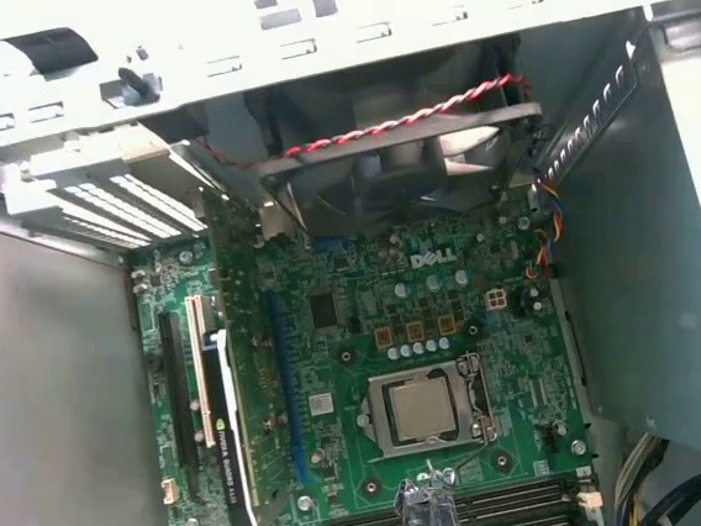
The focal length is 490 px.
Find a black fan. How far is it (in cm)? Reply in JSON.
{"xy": [439, 163], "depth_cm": 18.5}
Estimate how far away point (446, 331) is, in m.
0.278
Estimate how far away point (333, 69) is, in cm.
13.7
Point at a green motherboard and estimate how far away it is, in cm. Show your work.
Pixel: (399, 354)
Opposite edges: (152, 401), (567, 354)
Apparent size = sqrt((567 - 152)**2 + (401 - 354)**2) = 418 px
Actual size ~ 24.4 cm
Distance from the camera = focal length * actual size / apparent size = 490 * 24.4 / 418 = 28.6 cm
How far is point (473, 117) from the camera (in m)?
0.149
